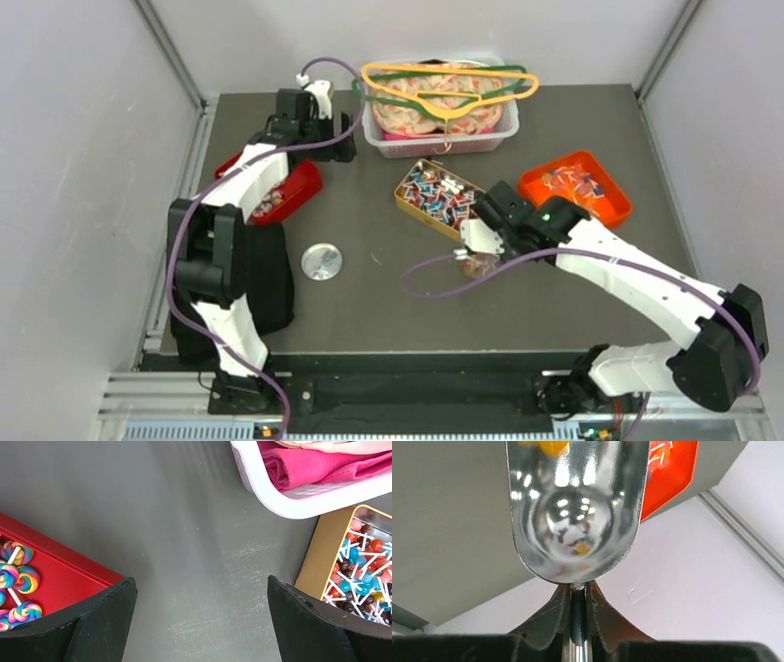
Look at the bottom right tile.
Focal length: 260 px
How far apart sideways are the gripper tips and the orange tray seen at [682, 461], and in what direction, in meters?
Something like 0.145 m right.

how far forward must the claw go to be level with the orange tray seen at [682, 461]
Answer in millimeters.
258 mm or so.

